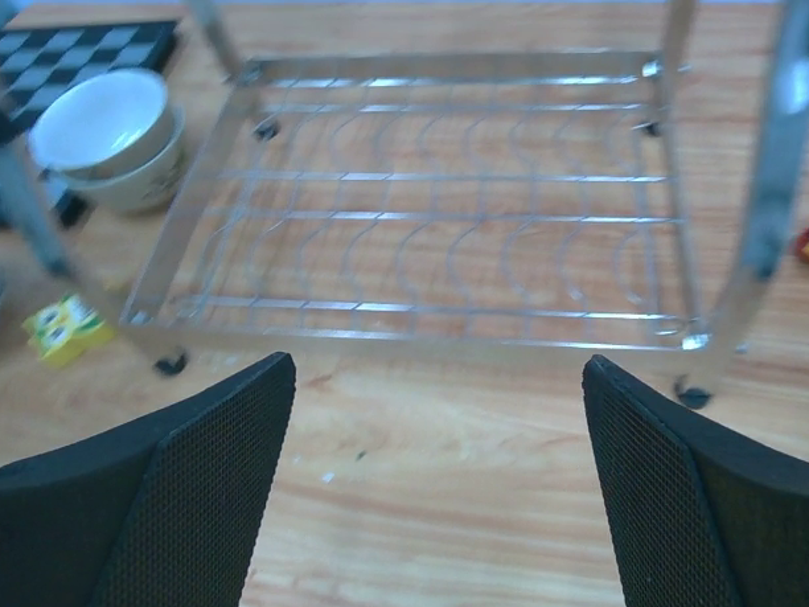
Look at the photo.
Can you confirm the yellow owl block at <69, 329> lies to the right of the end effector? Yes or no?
no

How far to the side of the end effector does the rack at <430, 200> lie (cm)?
2.0 cm to the left, roughly.

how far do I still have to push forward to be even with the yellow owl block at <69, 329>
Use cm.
Approximately 17.9 cm.

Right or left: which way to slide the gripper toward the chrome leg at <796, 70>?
It's right for the chrome leg at <796, 70>.

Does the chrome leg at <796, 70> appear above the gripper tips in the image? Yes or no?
Yes.

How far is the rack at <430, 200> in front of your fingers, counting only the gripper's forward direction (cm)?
I'd say 30.5 cm.

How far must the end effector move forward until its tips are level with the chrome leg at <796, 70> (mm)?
The chrome leg at <796, 70>: 128 mm.

